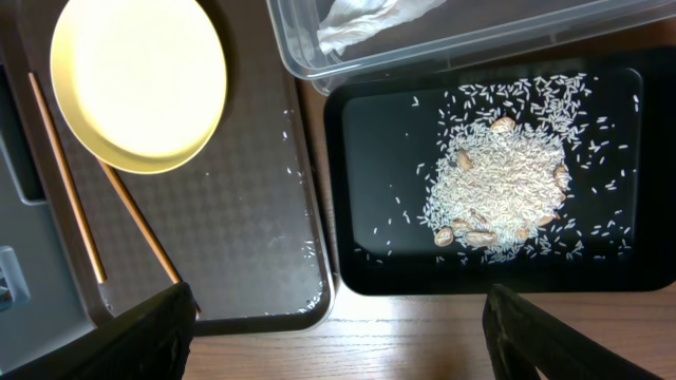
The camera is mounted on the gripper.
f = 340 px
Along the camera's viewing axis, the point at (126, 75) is 13.5 inches out.
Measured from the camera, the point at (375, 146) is 12.6 inches away.
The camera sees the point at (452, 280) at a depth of 12.8 inches.
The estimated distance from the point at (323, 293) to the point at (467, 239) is 6.1 inches.
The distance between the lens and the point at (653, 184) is 11.2 inches.
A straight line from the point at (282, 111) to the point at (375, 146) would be 3.7 inches long.
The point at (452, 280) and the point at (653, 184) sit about 7.3 inches from each other.
